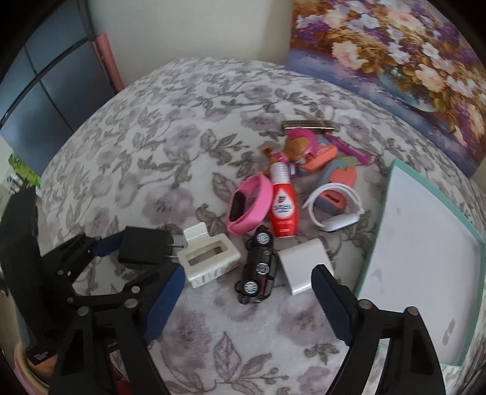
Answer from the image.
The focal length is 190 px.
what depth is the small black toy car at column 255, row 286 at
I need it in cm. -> 14.5
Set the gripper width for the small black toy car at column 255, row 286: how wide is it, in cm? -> 2.8
